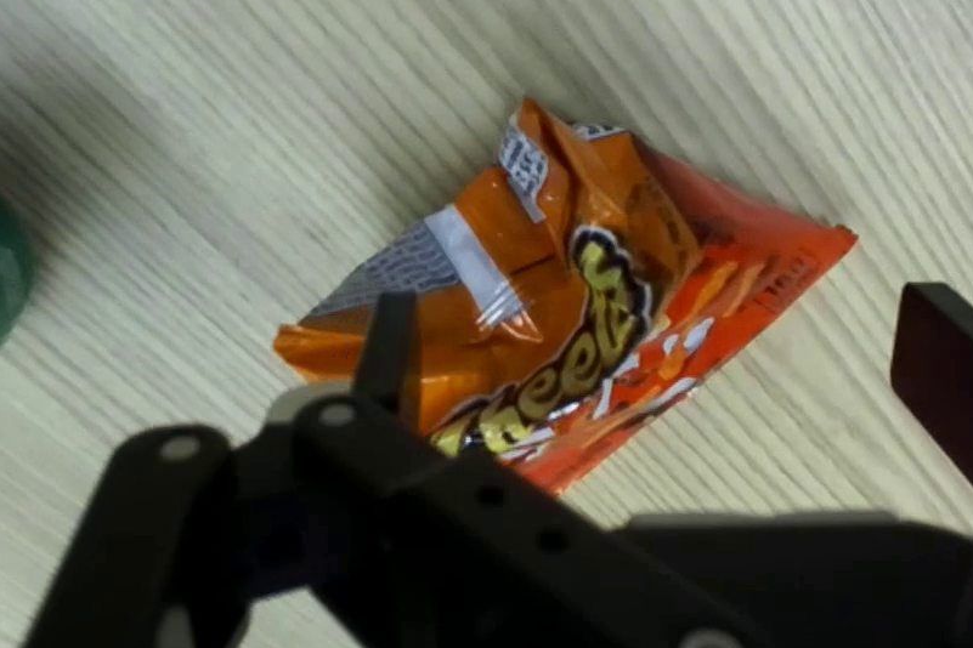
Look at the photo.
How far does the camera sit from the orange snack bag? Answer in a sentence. The distance from the camera to the orange snack bag is 17.0cm.
